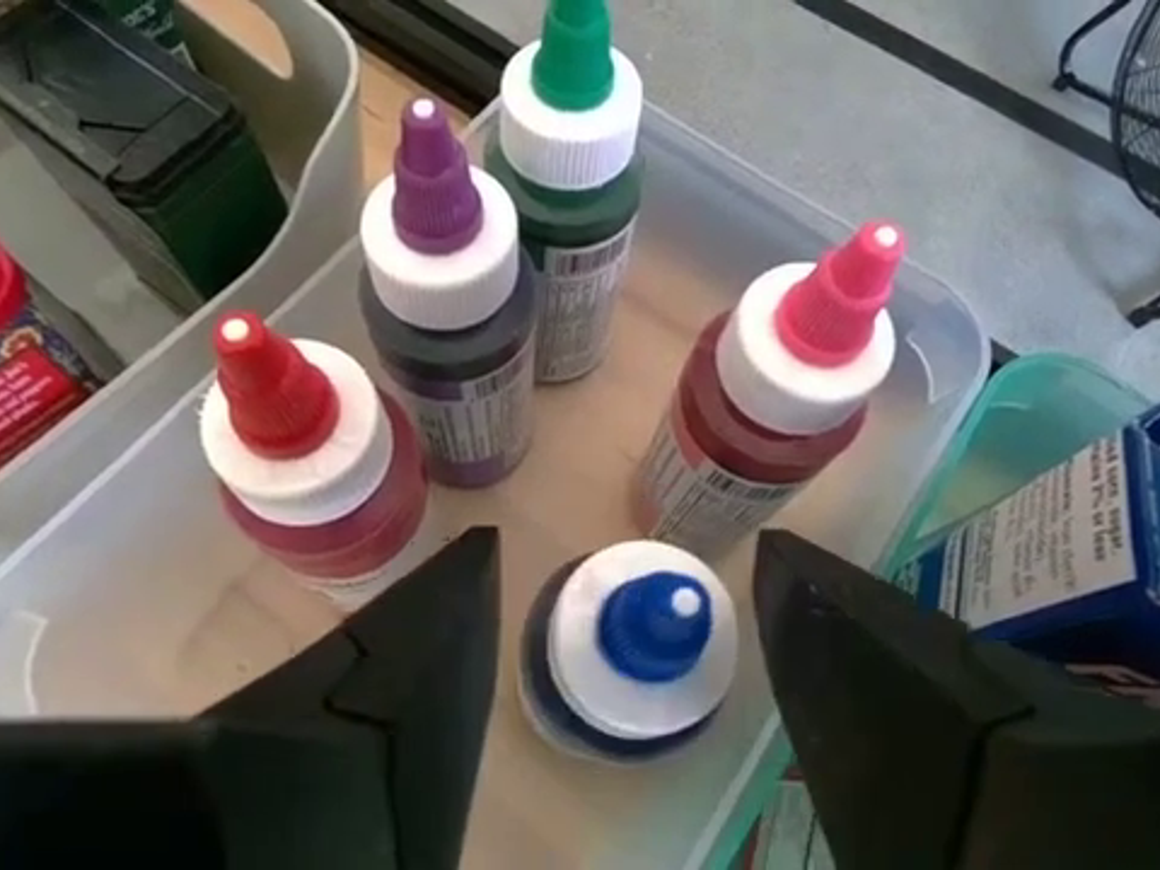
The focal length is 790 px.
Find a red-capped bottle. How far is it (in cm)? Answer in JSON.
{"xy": [789, 363], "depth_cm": 12.7}
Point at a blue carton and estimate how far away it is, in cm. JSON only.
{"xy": [1149, 569], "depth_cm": 9.3}
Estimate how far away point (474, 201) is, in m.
0.128
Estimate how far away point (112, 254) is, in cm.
23.7
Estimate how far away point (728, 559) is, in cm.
21.0
